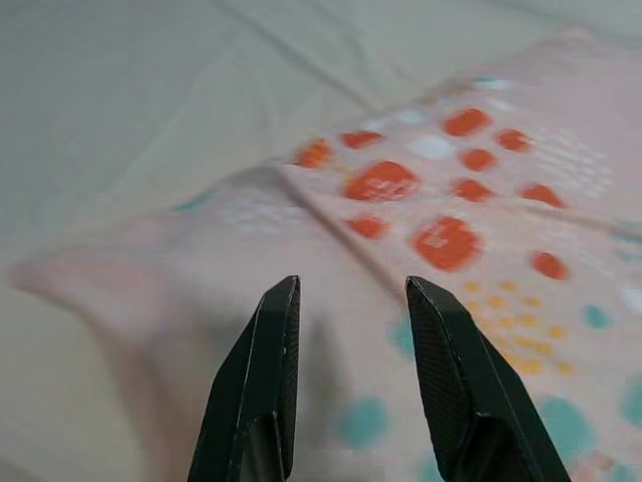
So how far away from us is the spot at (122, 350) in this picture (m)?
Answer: 0.223
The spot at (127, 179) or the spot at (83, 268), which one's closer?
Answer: spot at (83, 268)
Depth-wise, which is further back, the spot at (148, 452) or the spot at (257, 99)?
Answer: spot at (257, 99)
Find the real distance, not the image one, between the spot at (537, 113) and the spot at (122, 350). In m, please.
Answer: 0.332
